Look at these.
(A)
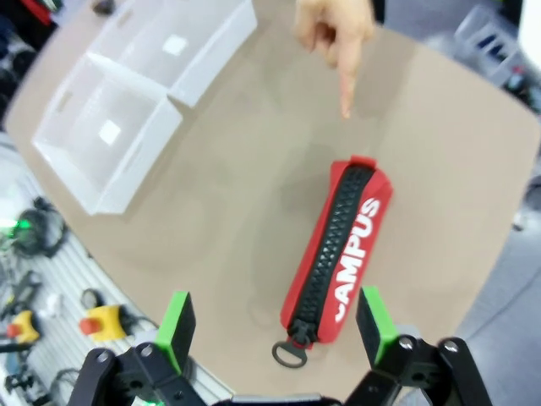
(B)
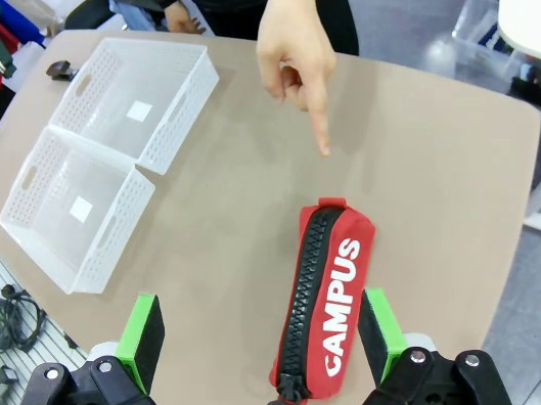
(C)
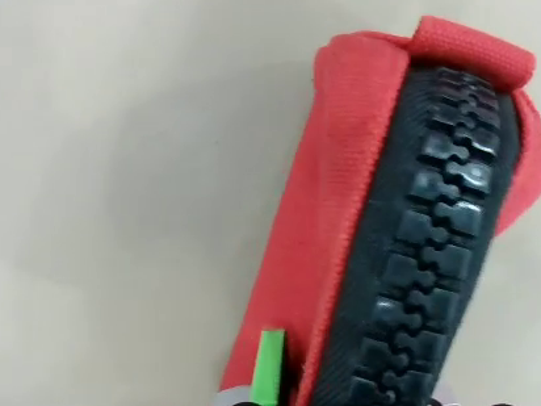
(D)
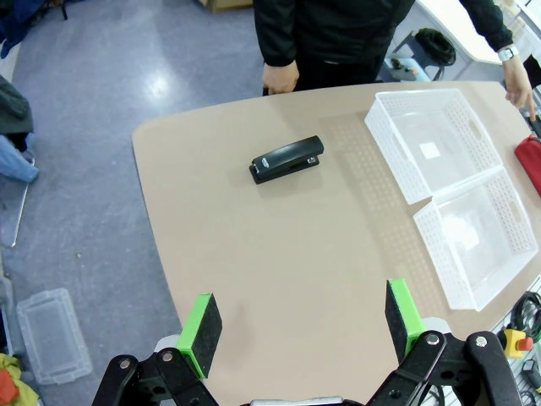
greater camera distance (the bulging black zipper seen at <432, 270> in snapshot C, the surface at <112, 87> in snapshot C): surface at <112, 87> in snapshot C
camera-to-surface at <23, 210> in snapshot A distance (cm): 74.3
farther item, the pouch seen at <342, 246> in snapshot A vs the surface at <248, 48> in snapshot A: surface at <248, 48> in snapshot A
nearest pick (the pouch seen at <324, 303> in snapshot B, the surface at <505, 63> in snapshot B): pouch seen at <324, 303> in snapshot B
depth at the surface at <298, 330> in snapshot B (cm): 32.6
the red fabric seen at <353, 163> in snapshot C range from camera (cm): 8.1
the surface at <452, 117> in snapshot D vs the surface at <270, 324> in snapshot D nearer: surface at <270, 324> in snapshot D
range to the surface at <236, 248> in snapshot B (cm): 48.9
